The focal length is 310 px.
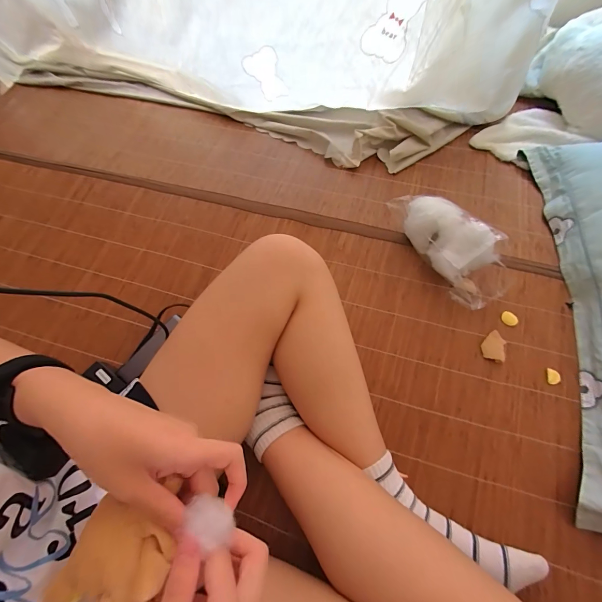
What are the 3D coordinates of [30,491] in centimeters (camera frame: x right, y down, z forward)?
(-21.3, 15.0, 24.2)

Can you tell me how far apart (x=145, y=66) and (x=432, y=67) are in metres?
0.695

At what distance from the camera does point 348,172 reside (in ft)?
2.220

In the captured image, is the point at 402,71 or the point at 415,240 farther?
the point at 402,71

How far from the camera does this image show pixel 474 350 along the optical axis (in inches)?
19.81

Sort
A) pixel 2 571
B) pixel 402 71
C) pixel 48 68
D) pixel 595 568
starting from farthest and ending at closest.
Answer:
pixel 48 68
pixel 402 71
pixel 595 568
pixel 2 571

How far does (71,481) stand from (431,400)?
467mm

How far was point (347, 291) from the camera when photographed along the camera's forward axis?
0.563 m

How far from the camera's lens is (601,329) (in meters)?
0.476

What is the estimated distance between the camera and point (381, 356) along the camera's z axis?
51.9 centimetres

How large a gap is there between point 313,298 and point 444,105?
0.583m

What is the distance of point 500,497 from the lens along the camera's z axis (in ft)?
1.394

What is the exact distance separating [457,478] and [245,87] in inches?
32.42

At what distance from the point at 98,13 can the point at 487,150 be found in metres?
0.954

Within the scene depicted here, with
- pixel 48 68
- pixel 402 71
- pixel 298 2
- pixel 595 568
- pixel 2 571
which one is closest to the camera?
pixel 2 571

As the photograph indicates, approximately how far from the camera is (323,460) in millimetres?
402

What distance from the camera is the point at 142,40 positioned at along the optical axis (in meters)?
0.670

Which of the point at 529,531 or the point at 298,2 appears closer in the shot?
the point at 529,531

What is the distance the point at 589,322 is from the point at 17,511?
29.11 inches

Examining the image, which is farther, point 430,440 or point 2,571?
point 430,440

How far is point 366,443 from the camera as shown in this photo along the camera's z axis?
1.350ft

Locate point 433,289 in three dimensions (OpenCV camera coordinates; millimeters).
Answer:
(235, -20, 545)

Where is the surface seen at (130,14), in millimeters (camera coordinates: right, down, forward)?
(-352, -592, 634)
